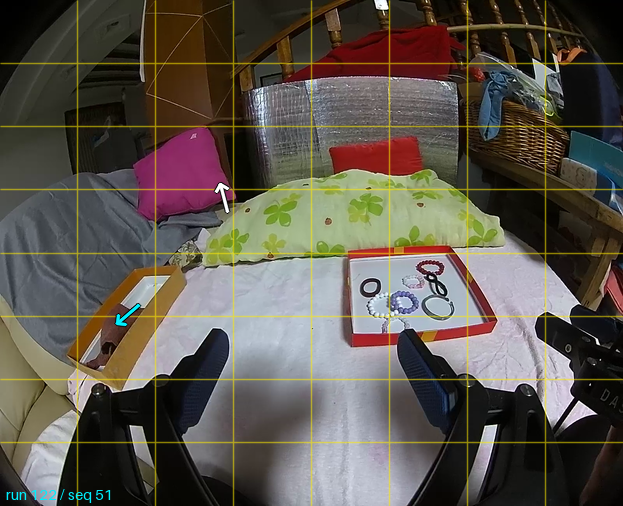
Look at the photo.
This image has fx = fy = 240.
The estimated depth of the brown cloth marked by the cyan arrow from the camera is 39.2 cm.
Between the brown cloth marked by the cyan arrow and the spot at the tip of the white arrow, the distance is 61.0 cm.
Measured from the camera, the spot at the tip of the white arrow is 81.1 cm away.
